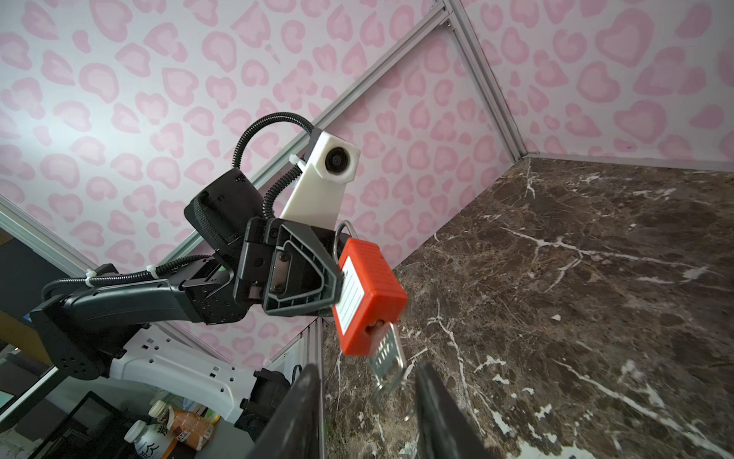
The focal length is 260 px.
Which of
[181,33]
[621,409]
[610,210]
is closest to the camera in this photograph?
[621,409]

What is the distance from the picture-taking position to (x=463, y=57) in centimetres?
65.0

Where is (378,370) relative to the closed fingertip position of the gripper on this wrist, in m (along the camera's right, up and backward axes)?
(0.007, -0.009, -0.022)

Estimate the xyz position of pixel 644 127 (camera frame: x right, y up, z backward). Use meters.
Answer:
(0.467, 0.161, -0.429)

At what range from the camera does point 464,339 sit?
0.420 metres

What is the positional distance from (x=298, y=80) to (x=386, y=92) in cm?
21.4

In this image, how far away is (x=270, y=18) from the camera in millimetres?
563

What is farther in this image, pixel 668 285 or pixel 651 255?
pixel 651 255

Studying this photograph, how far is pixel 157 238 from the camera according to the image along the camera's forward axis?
64.0 cm

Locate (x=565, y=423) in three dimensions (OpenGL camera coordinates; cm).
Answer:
(21.3, -19.2, -27.3)

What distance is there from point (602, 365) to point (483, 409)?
0.467 feet

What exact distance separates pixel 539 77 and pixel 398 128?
31.3 cm

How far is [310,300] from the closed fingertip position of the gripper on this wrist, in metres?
0.077

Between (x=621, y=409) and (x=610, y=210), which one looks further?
(x=610, y=210)

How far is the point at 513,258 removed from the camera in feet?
1.537

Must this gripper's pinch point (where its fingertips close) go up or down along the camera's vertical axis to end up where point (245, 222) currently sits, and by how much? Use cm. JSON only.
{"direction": "up", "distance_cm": 5.8}

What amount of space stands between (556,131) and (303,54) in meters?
0.601

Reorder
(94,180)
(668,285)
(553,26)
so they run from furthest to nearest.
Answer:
(94,180)
(553,26)
(668,285)

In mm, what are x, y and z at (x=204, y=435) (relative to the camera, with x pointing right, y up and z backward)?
(-422, -502, -672)

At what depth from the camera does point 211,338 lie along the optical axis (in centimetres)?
73.6

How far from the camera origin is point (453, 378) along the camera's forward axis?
0.386m

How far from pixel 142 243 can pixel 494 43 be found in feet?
3.114

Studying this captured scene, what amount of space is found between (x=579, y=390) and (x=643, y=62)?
17.48 inches

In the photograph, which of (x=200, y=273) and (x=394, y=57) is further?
(x=394, y=57)

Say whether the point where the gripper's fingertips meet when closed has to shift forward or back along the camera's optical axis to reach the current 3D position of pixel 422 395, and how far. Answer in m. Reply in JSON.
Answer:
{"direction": "back", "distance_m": 0.020}

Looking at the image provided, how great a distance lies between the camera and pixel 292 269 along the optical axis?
18.8cm

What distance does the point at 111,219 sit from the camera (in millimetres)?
611
